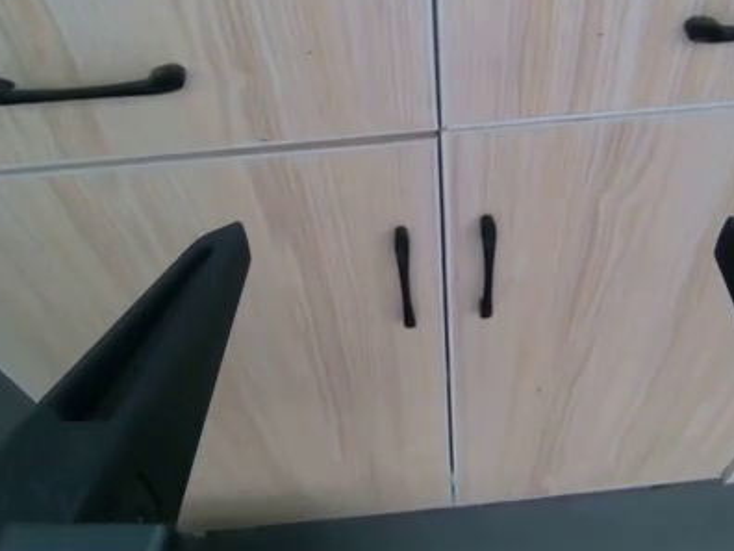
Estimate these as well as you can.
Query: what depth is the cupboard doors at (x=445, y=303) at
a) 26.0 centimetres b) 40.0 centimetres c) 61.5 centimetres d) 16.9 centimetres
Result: c
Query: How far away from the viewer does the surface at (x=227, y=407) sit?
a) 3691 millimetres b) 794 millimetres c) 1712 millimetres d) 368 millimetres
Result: b
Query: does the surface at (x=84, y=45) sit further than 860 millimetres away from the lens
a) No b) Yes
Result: a
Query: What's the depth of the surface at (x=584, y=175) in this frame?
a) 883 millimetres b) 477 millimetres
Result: b
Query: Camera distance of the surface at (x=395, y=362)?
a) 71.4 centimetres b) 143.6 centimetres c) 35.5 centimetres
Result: a
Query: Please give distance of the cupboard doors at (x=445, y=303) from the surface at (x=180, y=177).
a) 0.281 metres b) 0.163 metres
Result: a
